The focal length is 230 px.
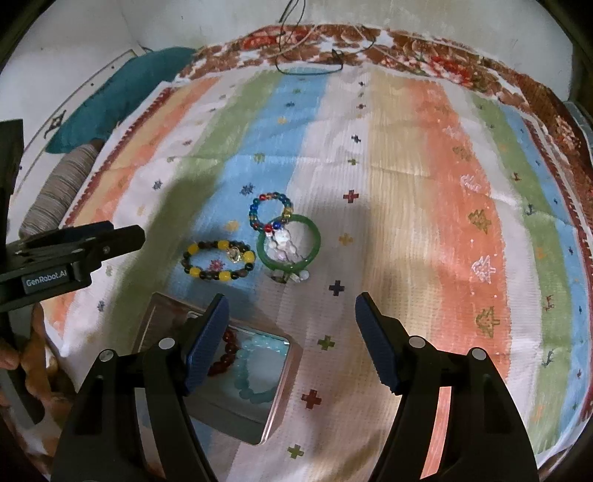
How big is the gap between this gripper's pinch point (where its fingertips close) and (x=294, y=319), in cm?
10.2

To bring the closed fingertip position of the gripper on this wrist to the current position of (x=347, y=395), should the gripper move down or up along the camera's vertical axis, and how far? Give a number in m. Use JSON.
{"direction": "down", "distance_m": 0.104}

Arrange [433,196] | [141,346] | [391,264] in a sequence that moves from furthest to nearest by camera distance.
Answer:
[433,196], [391,264], [141,346]

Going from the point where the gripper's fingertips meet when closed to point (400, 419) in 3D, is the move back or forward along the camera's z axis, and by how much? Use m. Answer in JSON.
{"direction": "back", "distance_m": 0.087}

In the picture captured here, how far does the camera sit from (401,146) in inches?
12.08

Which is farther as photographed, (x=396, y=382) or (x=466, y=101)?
(x=466, y=101)

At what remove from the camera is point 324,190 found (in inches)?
11.24

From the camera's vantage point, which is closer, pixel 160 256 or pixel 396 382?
pixel 396 382

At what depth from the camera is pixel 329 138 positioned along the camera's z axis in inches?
12.93

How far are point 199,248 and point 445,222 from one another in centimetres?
31.3

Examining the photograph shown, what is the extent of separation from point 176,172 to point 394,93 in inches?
18.59

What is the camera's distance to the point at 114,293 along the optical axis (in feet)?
0.822

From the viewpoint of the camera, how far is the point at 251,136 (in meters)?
0.367

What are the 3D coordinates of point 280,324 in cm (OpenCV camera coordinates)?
(-1.6, 8.4, 22.3)

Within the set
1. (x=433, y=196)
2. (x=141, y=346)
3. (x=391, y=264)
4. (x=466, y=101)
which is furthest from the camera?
(x=466, y=101)

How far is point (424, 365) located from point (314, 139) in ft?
1.118

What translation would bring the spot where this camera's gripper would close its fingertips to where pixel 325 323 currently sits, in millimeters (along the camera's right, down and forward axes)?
(28, 44, 84)

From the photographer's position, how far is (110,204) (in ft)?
1.150

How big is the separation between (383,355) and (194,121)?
54.8 cm

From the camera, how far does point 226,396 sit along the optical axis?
186 mm

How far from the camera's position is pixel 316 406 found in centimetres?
17.0

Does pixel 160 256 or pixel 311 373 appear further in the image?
pixel 160 256

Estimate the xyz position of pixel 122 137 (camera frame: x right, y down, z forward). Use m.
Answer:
(-0.538, -0.324, 0.499)

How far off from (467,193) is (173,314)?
407 millimetres

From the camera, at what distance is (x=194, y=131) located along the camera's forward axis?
0.410 m

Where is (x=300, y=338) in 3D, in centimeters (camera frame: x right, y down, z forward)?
(0.4, 9.5, 21.3)

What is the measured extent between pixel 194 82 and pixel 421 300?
33.35 inches
